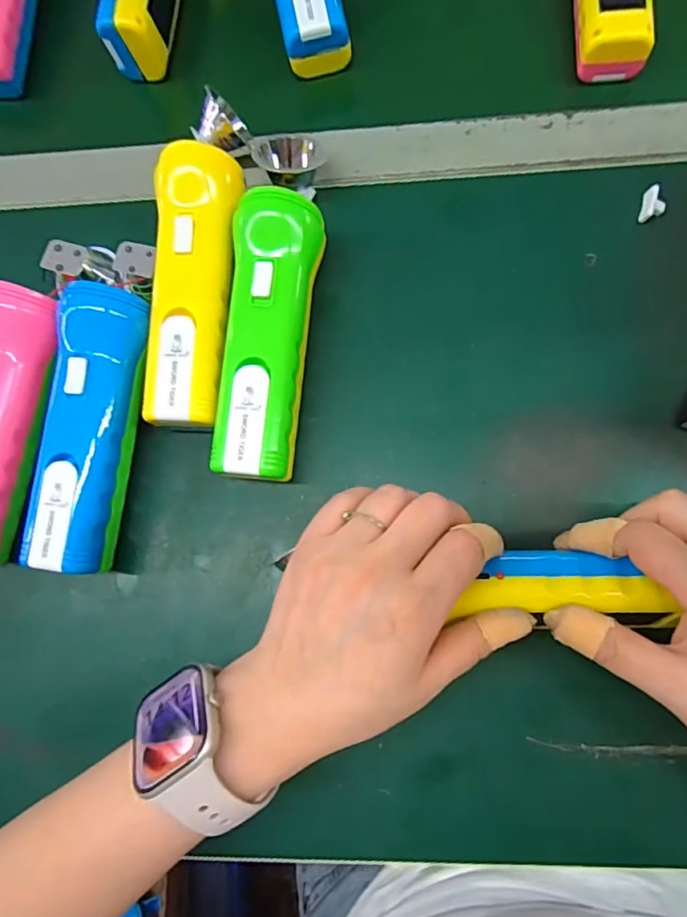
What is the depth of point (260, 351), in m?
0.264
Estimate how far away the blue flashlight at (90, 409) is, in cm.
28.7
